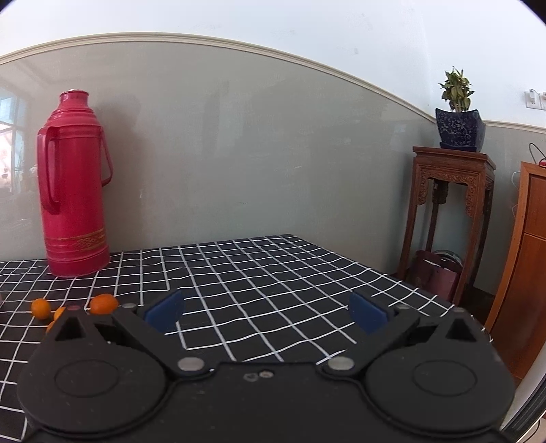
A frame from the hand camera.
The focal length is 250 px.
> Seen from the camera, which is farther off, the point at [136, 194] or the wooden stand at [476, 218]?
the wooden stand at [476, 218]
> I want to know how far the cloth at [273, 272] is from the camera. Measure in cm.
~46.7 cm
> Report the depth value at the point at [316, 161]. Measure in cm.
~74.0 cm
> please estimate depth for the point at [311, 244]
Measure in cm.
~63.6 cm
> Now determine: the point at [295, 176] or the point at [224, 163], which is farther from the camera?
the point at [295, 176]
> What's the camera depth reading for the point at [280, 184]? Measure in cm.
~70.1 cm
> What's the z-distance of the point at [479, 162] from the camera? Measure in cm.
~58.2 cm
